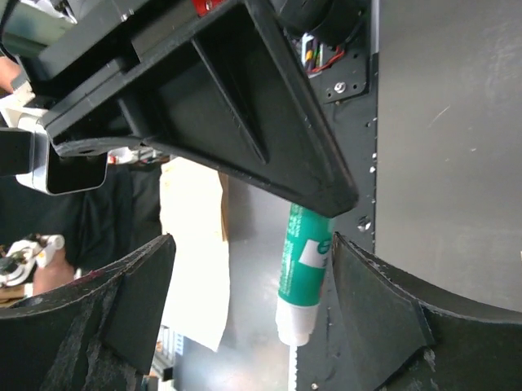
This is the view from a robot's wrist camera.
Would you say the green-and-white glue stick @ (308, 231) is less than 1cm from the gripper's fingertips? Answer: No.
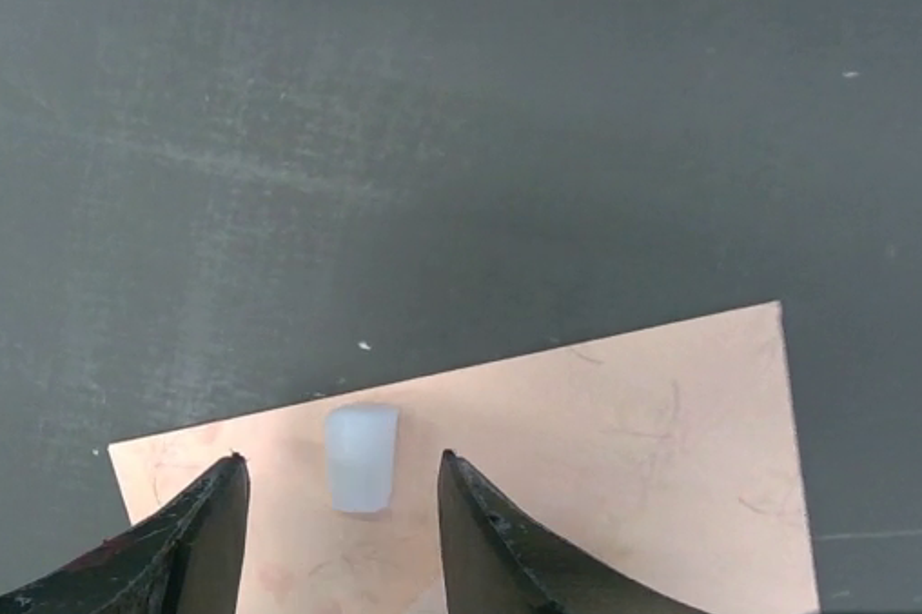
Would you say the envelope @ (645, 444) is less than 13cm from the gripper's fingertips? Answer: Yes.
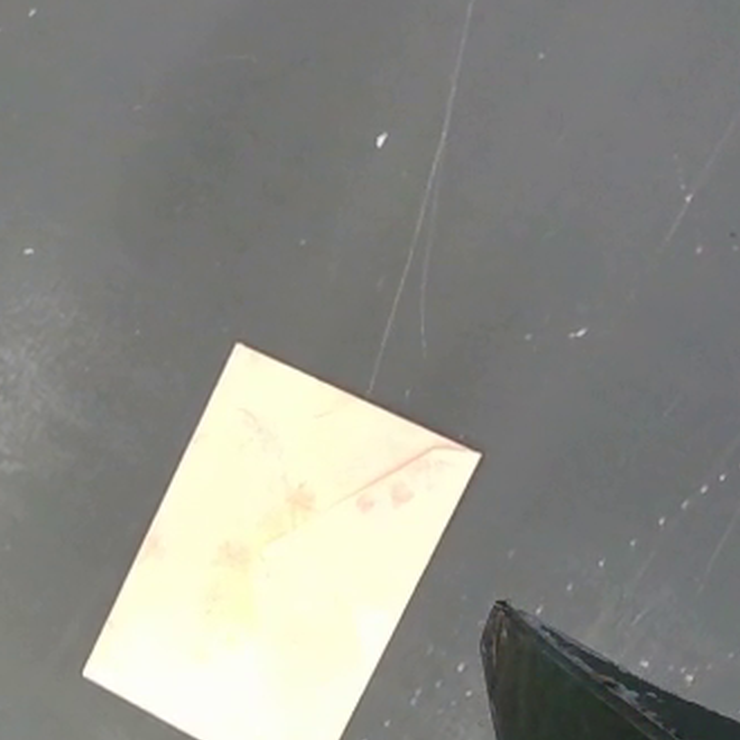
Would you say the envelope @ (306, 507) is less than 13cm from the gripper's fingertips? Answer: No.
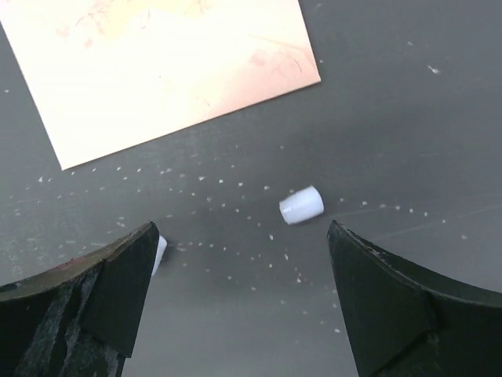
Would you say the envelope @ (122, 74) is less than 17cm from the gripper's fingertips? Answer: Yes.
